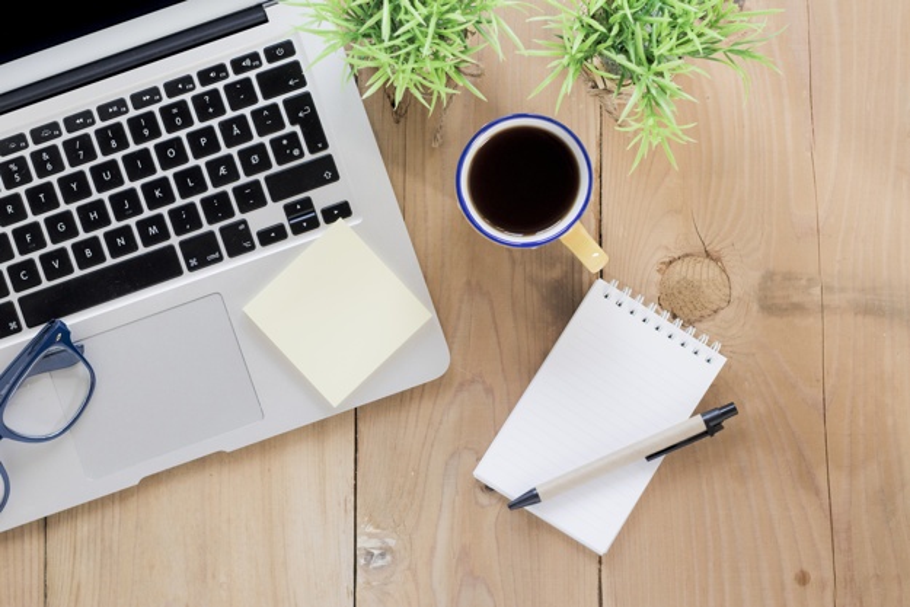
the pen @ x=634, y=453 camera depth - 27.1 in
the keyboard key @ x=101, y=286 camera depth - 26.5 in
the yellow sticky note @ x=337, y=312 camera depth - 26.9 in
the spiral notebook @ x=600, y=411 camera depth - 27.7 in
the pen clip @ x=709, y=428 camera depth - 27.0 in
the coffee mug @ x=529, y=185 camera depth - 26.1 in
